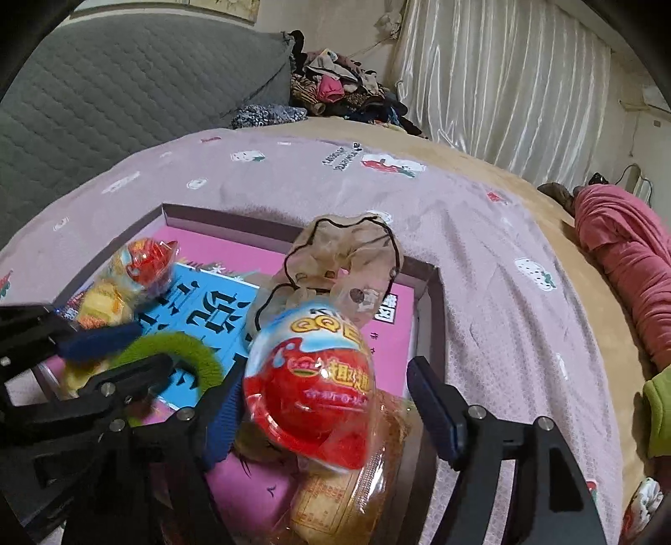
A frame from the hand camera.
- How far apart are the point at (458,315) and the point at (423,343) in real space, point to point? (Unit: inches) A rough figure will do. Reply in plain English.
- 2 inches
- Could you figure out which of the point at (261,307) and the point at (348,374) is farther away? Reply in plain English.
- My answer is the point at (261,307).
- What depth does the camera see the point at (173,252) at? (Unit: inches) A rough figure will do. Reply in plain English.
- That's 7 inches.
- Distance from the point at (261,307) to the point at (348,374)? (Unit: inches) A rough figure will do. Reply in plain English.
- My estimate is 4 inches.
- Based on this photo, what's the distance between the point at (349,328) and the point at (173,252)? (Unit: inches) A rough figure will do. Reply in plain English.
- Looks like 6 inches.
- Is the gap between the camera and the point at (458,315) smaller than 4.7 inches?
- no
